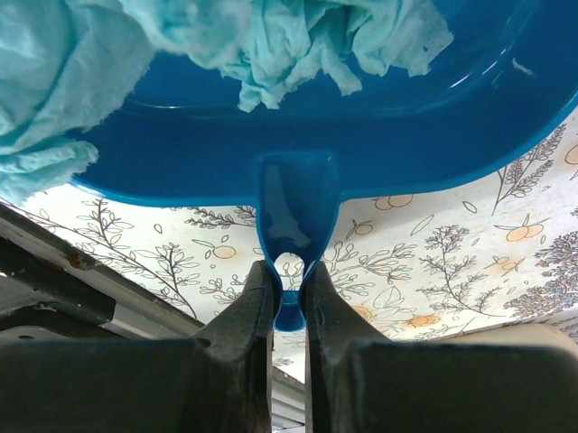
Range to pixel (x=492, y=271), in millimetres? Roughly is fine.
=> 191
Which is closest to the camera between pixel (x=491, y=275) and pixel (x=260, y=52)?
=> pixel (x=260, y=52)
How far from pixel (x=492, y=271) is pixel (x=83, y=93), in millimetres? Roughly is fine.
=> 191
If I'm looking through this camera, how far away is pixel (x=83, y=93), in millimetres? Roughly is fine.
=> 64
